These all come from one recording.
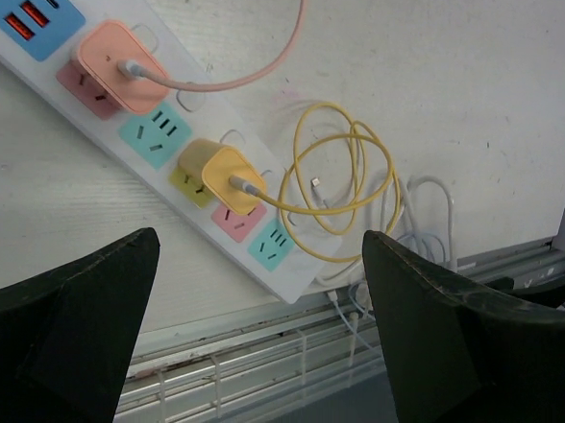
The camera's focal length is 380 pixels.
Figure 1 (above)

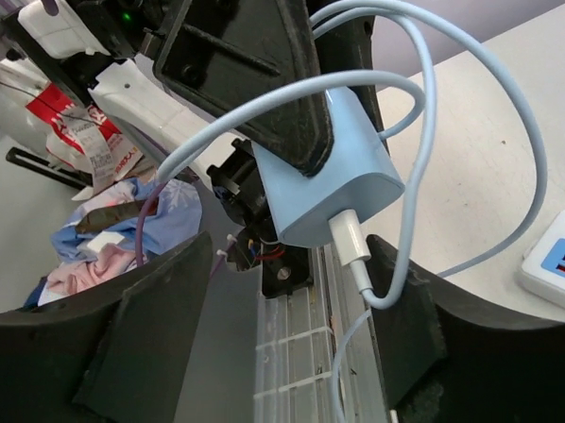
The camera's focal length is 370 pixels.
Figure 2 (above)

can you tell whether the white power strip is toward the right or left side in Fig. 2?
Right.
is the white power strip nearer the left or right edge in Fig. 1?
Left.
